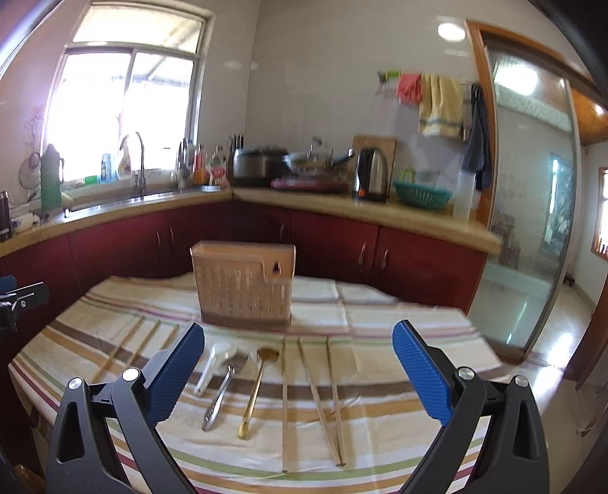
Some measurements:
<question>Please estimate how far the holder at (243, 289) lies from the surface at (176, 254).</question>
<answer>Roughly 65.2cm</answer>
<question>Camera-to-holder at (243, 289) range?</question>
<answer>Roughly 39.4cm</answer>
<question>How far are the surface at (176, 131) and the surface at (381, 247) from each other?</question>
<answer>Roughly 152.3cm</answer>
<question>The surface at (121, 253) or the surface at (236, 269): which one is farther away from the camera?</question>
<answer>The surface at (121, 253)</answer>
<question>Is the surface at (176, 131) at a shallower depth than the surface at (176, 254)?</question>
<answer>No</answer>
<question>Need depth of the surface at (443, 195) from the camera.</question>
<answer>Roughly 80.0cm</answer>
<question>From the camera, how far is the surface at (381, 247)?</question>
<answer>Roughly 73.1cm</answer>
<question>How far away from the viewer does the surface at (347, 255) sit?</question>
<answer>Roughly 80.8cm</answer>
